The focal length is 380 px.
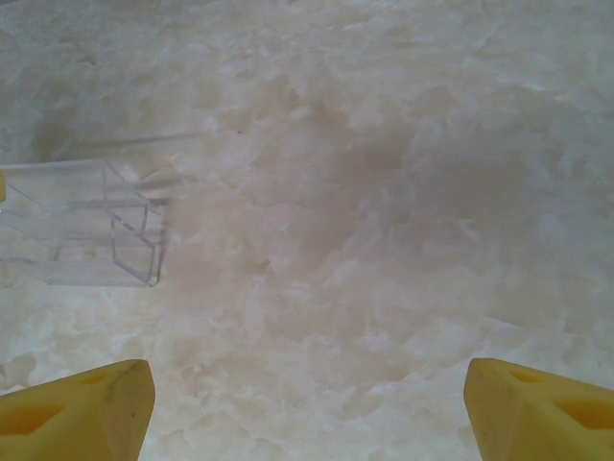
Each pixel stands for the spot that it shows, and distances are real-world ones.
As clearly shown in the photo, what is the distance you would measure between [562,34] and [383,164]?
0.166 m

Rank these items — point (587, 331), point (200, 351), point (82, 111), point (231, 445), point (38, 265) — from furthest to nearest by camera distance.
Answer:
point (82, 111), point (38, 265), point (200, 351), point (231, 445), point (587, 331)

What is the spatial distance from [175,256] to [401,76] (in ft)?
0.755

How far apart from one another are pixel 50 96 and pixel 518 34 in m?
0.445

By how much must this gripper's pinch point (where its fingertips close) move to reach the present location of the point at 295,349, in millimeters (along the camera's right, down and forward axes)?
(-8, 42, 161)

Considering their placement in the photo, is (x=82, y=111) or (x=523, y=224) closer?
(x=523, y=224)

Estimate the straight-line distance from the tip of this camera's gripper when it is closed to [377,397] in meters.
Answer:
0.161

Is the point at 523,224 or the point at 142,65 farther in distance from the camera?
the point at 142,65

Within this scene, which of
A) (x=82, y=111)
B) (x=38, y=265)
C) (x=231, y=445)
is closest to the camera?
(x=231, y=445)

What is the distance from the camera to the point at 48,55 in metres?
0.414

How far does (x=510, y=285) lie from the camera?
236 mm

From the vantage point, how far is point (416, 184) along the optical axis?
10.61 inches

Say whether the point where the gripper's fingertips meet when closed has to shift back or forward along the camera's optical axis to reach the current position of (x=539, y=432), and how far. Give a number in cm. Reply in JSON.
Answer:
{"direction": "back", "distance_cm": 2.8}

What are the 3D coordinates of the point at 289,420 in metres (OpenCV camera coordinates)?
(-0.012, 0.119, 0.242)

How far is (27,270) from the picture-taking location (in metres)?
0.329

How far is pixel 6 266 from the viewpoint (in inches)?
13.20

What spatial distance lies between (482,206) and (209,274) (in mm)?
201

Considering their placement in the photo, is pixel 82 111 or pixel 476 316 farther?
pixel 82 111

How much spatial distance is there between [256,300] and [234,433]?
0.289ft

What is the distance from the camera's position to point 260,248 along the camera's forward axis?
0.283 meters

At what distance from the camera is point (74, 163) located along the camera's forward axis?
1.163ft

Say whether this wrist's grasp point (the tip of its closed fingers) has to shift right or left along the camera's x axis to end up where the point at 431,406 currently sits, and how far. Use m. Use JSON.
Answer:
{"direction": "right", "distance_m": 0.074}

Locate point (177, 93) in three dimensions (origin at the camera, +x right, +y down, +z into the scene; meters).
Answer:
(-0.122, -0.132, 0.351)

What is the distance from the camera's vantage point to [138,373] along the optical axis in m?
0.087

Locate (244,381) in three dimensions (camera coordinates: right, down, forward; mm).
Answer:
(-43, 100, 256)

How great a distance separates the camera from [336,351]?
24.8cm

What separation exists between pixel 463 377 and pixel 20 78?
521mm
